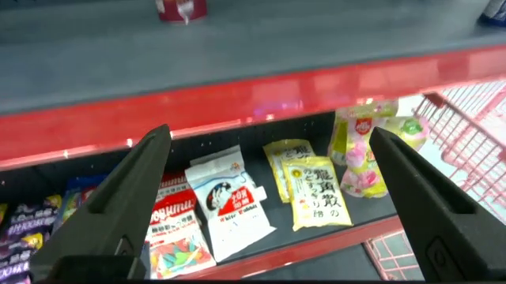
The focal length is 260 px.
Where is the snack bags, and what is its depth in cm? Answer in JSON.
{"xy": [317, 189], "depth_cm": 61.6}
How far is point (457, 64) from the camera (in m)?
0.280
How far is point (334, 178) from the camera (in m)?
0.644
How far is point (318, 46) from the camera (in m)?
0.275
